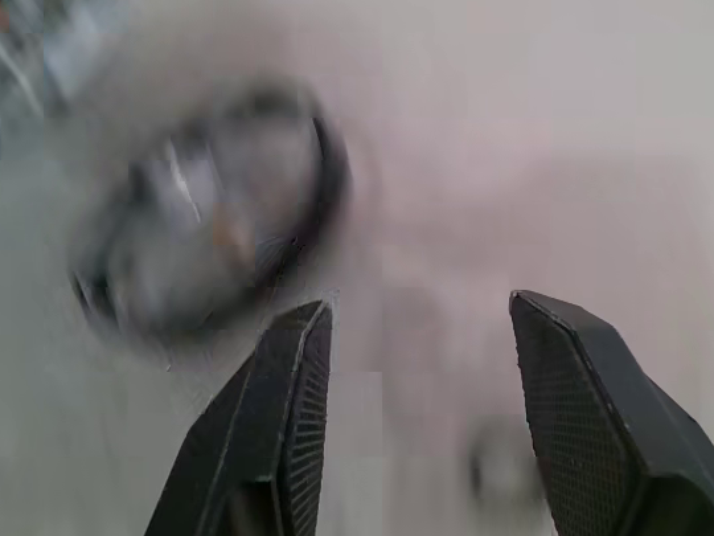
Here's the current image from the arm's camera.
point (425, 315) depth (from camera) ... 125mm
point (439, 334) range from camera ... 120mm
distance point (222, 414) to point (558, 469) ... 49mm
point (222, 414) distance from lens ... 68mm
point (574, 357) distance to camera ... 71mm
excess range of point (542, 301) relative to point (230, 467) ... 31mm
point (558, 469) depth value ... 75mm
